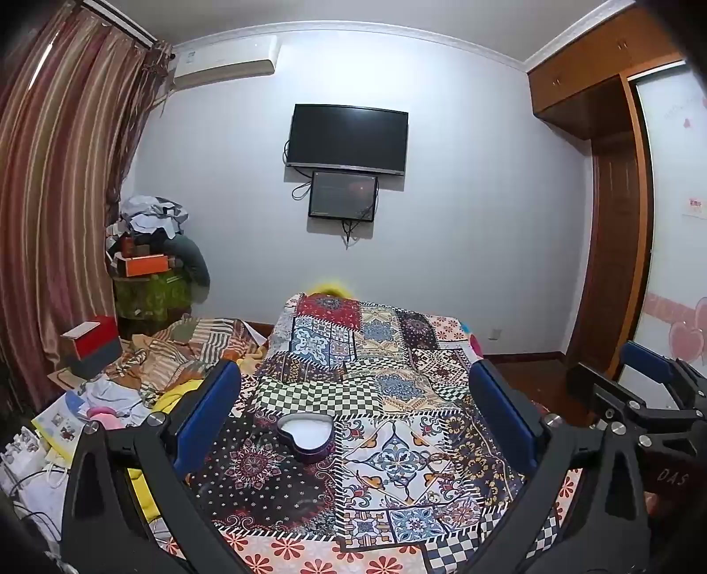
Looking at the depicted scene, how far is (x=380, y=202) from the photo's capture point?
1.642 meters

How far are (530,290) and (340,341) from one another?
1.677 m

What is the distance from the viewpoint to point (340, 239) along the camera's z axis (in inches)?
66.58

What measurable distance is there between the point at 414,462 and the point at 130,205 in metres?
1.973

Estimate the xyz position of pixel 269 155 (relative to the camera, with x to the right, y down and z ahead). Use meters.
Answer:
(-0.550, -0.838, 1.559)

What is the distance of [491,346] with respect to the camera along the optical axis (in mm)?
1896

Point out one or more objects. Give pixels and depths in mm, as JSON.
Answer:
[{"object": "patchwork bedspread", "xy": [385, 353], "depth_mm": 849}]

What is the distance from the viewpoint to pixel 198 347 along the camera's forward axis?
0.987m

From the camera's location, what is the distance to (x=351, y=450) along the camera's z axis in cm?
39.5

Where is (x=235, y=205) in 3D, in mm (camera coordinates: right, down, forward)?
(-784, -524, 1619)

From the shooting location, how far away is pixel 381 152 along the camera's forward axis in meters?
1.513

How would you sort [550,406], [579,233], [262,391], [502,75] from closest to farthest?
[262,391], [550,406], [502,75], [579,233]

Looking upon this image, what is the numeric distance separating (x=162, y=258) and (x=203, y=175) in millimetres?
669

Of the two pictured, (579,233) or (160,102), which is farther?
(579,233)

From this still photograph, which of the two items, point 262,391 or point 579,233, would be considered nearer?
point 262,391

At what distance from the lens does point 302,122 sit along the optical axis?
1463 mm

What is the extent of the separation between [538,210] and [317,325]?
1835mm

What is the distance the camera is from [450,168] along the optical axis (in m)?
1.598
